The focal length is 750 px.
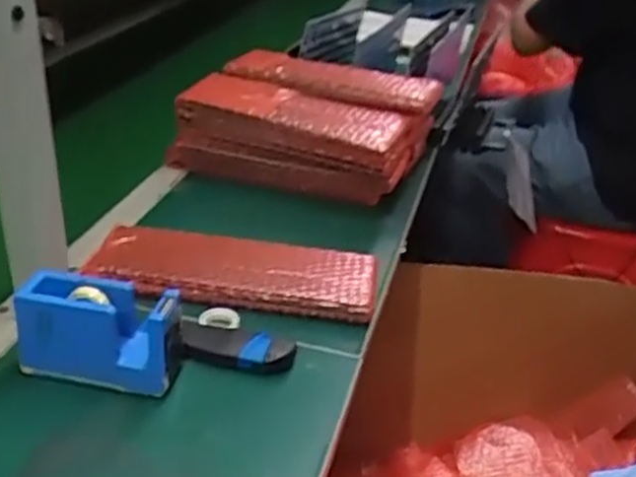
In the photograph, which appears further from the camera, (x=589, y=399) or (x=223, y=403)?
(x=589, y=399)

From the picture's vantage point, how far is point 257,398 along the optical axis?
626 millimetres

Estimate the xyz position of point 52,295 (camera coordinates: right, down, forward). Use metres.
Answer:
(-0.216, 0.046, 0.598)

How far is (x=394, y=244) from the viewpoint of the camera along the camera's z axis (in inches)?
34.08

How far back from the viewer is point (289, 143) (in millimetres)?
941

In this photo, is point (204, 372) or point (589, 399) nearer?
point (204, 372)

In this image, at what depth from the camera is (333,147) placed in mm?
928

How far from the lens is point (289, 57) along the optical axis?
3.628 feet

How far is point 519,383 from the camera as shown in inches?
46.43

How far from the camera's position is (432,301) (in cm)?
111.4

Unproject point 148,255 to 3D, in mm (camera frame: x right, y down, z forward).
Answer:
(-171, 17, 745)

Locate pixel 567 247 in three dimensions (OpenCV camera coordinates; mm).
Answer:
(504, 19, 1546)

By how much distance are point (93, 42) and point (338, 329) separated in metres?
1.322

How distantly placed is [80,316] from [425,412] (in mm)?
753

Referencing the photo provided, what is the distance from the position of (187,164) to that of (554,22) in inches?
39.69

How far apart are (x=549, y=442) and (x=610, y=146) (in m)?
0.615

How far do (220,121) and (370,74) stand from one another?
22.8cm

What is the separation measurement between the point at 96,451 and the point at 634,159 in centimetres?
125.4

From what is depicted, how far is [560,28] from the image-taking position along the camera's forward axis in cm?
164.4

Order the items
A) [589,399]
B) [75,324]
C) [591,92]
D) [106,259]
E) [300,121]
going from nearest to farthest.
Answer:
[75,324] < [106,259] < [300,121] < [589,399] < [591,92]

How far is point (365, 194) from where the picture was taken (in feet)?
3.124

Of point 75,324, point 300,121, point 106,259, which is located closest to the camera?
point 75,324

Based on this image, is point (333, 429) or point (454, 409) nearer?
point (333, 429)
